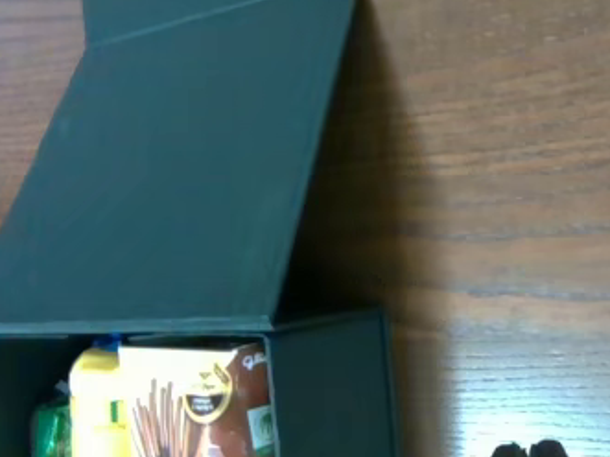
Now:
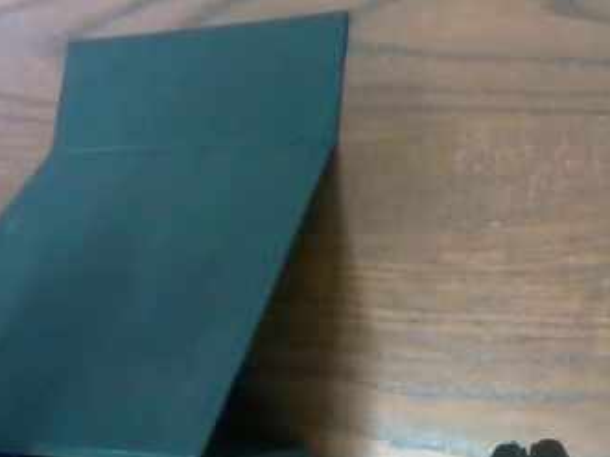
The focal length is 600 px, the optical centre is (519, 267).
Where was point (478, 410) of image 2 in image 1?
[554, 248]
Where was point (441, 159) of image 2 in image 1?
out of view
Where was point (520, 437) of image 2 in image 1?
[603, 271]
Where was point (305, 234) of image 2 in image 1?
[347, 88]
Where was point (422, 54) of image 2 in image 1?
out of view
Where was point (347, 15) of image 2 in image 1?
out of view
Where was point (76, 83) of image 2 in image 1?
out of view
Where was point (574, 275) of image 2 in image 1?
out of view
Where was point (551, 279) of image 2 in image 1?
out of view
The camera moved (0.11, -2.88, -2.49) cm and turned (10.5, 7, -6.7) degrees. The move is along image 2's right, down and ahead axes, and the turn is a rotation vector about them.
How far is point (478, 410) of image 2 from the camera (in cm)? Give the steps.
Match in image 1: (554, 248)
Lens distortion: small
Corrected for the turn = (554, 248) rotated by (-10.5, -7, 6.7) degrees = (476, 359)
Shift in y = 359 - 410 = -51 px
Pixels from centre = 359 - 267 = 92 px
Depth = (focal length × move down - pixels from centre × move ahead) / shift = (600 × (-2.88) - 92 × (-2.49)) / (-51) = (-1728 - (-229.08)) / (-51) = -1498.92 / (-51) = 29.4 cm
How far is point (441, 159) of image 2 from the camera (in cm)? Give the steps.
Match in image 1: out of view, so can't triangulate
Estimated depth ≈ 31.7 cm
